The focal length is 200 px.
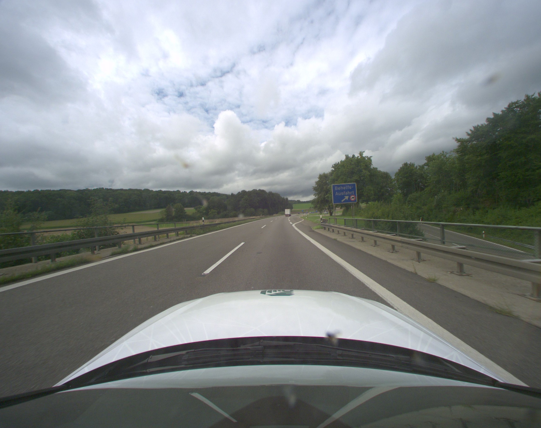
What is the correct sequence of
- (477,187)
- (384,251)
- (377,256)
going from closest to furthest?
(377,256) < (384,251) < (477,187)

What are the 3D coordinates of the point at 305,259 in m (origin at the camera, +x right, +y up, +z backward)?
(1.05, -1.53, -6.76)

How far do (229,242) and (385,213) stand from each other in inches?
557

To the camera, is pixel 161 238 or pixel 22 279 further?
pixel 161 238

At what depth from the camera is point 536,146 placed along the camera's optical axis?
99.5 feet

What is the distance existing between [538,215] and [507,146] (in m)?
10.1

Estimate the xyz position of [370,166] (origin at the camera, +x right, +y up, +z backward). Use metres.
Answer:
(20.13, 9.66, -42.40)

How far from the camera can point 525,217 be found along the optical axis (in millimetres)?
26524

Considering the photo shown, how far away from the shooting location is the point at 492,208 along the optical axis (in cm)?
3427

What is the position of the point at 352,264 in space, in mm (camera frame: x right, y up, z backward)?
(2338, -1531, -6079)

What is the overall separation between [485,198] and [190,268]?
5277 centimetres

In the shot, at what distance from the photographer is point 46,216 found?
11.0 m

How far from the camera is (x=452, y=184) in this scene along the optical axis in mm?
46341

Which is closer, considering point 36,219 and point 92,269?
point 92,269

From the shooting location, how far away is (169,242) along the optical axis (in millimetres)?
11178

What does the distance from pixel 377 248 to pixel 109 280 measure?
8.47 m

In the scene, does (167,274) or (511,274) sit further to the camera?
(167,274)

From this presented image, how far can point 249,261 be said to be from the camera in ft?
21.3

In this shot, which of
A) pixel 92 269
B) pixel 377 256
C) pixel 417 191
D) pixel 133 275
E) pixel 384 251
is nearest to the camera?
pixel 133 275

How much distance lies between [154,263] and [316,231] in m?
13.4

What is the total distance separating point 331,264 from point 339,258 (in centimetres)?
99

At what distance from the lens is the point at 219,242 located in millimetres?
11213

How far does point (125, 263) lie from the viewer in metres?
6.39
